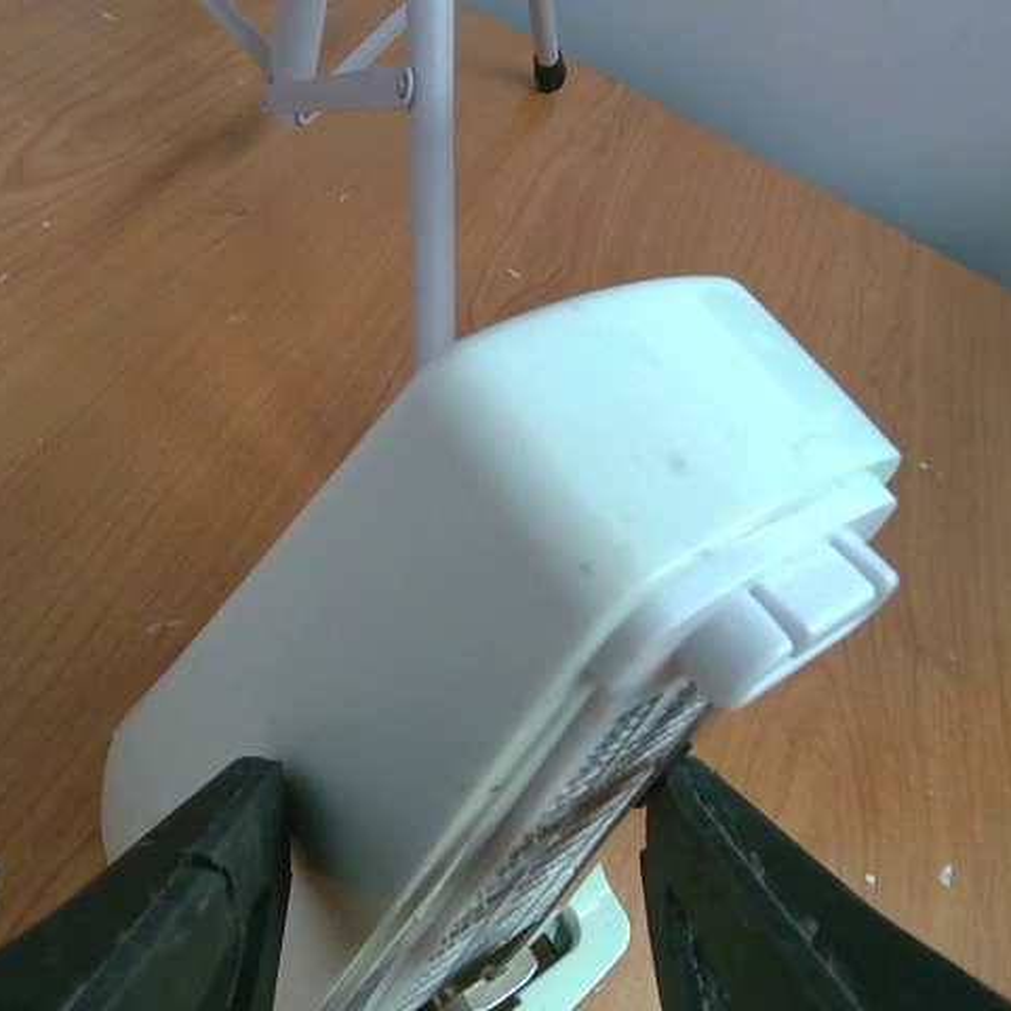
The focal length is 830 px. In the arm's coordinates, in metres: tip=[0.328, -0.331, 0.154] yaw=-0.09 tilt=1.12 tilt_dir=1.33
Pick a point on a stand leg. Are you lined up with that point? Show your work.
Stand leg: pixel (441, 327)
Spot straight below the gripper: (466, 809)
Error right in the image ~ 0.012 m, after correcting for the viewing angle (in raw pixels, the point is left of the landing spot)
Error up in the image ~ 0.162 m
Image right, in the arm's axes = (cos(yaw), sin(yaw)) = (cos(-0.09), sin(-0.09)) = (0.996, -0.090)
Image up, in the arm's axes = (-sin(yaw), cos(yaw)) = (0.090, 0.996)
Move = error right * image right + error up * image up = 0.012 * (0.996, -0.090) + 0.162 * (0.090, 0.996) = (0.027, 0.160) m
Goal = tip + move = (0.328, -0.331) + (0.027, 0.160) = (0.355, -0.171) m
Distance to move = sqrt(0.027**2 + 0.160**2) = 0.162 m
Lined up (within 0.02 m)? 0.162 >= 0.02, so no
